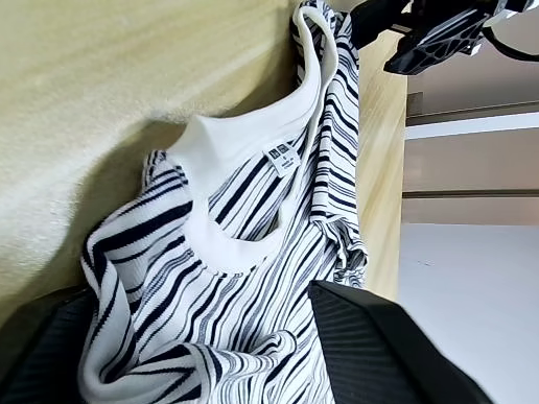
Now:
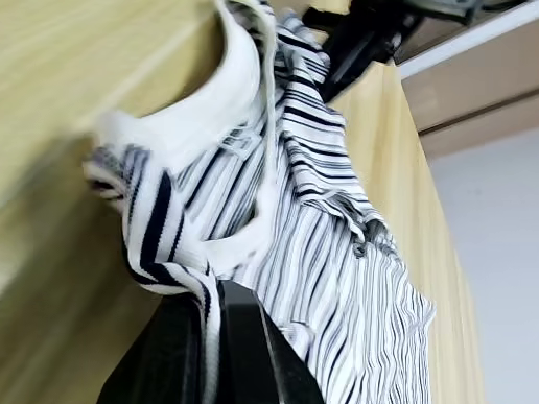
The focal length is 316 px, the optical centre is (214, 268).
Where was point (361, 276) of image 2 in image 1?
hidden
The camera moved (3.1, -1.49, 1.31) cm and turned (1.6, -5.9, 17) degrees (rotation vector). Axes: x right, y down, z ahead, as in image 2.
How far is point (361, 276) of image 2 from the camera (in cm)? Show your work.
Match in image 1: hidden, so can't triangulate
Depth by eye ≈ 25.1 cm
